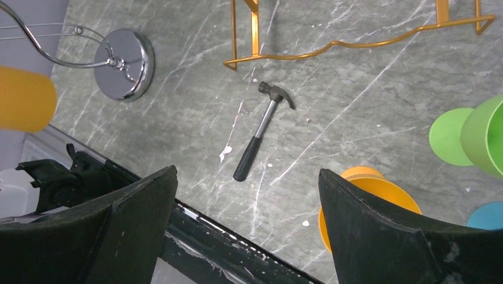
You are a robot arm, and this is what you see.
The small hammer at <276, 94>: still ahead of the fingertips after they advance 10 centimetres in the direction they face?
Yes.
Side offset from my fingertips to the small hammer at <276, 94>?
4 centimetres to the right.
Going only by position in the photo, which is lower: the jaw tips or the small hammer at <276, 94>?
The jaw tips.
